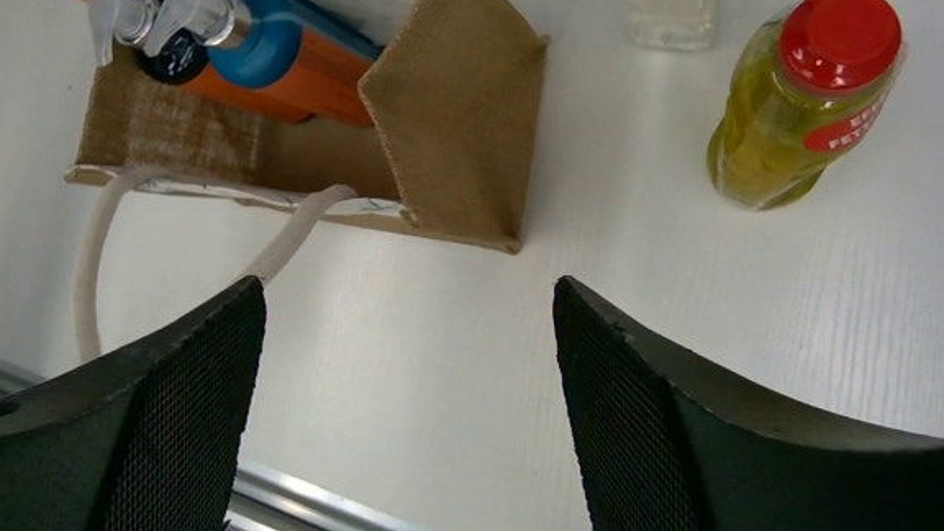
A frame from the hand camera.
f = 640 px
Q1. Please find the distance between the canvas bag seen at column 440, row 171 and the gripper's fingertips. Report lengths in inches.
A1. Approximately 6.9 inches.

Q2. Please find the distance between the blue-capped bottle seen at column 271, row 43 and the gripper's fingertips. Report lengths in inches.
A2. Approximately 8.6 inches.

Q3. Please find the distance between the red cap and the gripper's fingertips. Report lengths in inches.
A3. Approximately 5.4 inches.

